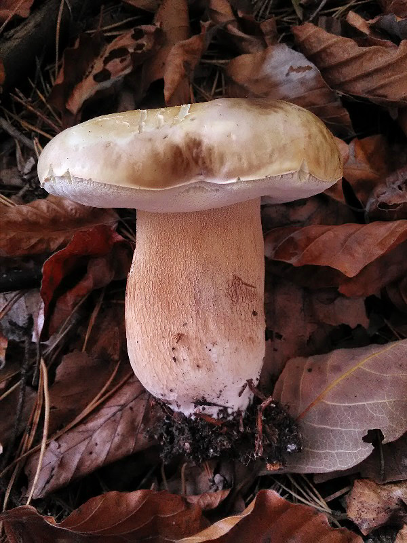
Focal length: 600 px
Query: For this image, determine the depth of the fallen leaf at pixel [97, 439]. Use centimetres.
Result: 30.7 centimetres
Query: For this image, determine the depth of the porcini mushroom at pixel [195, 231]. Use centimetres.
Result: 27.8 centimetres
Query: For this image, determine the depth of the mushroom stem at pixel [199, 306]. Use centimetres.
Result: 27.7 centimetres
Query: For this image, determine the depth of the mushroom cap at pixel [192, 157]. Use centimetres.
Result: 23.3 centimetres
